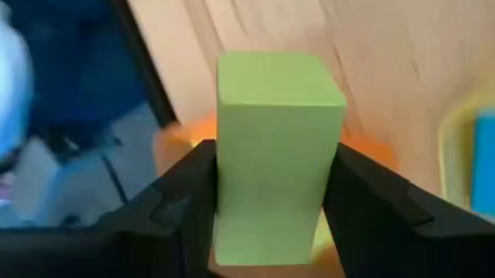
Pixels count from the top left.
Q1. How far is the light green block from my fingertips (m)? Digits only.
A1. 0.024

